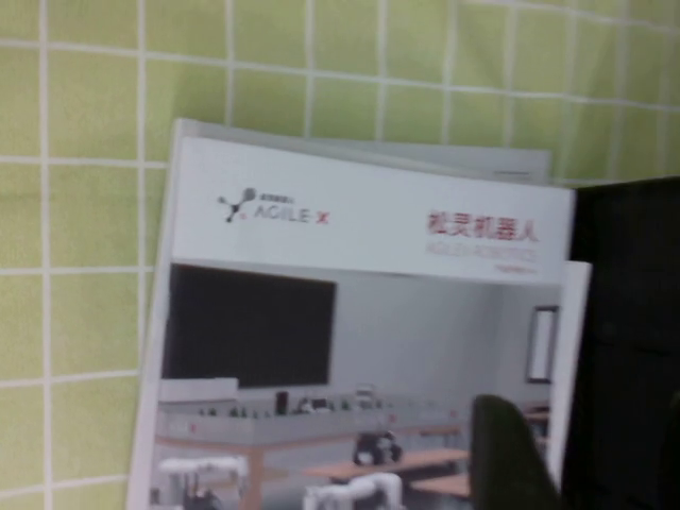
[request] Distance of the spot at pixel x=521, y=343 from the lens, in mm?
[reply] 349
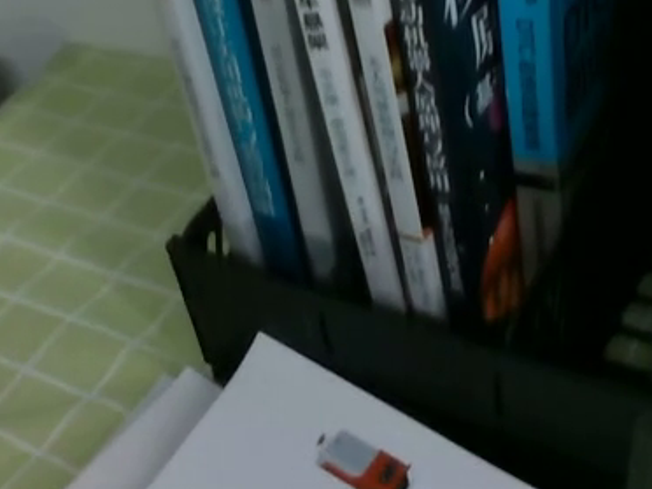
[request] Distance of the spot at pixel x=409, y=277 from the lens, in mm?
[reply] 469
